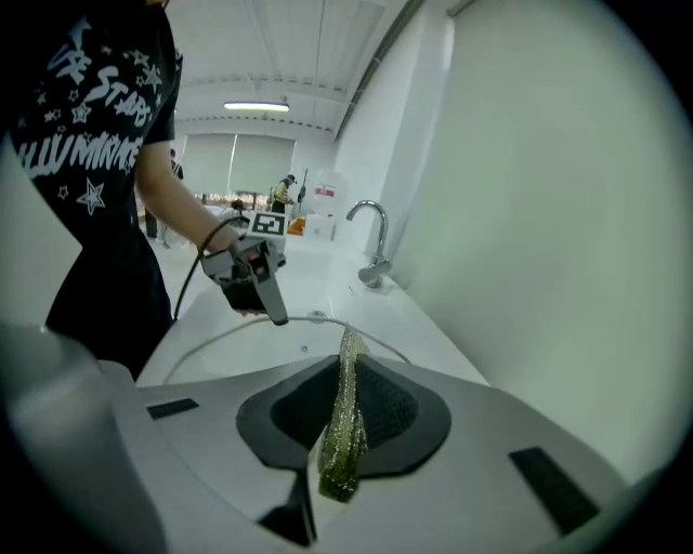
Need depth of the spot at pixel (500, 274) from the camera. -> 0.318 meters.
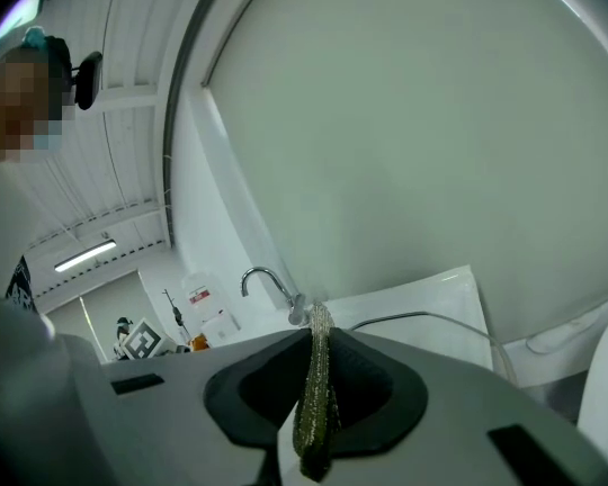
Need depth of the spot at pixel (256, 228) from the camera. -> 0.908 meters.
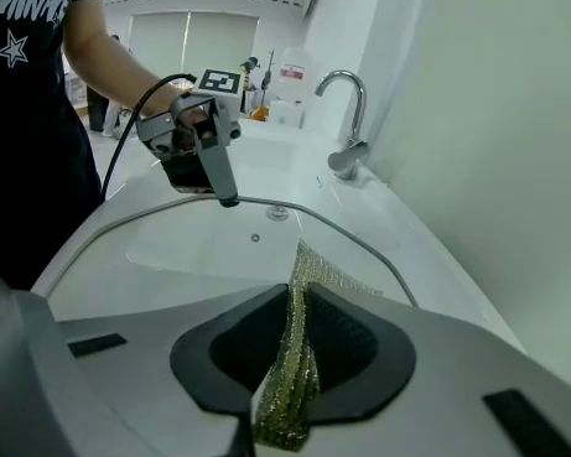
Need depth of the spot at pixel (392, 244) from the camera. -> 0.298 meters.
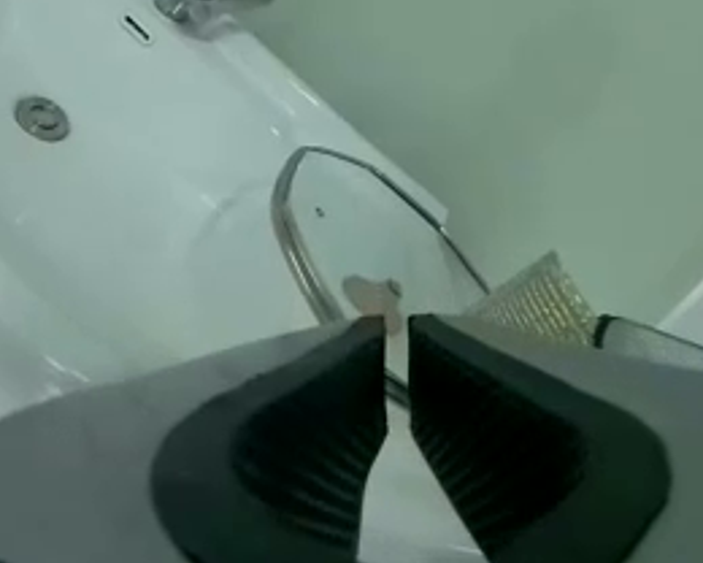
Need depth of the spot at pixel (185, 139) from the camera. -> 0.479 meters.
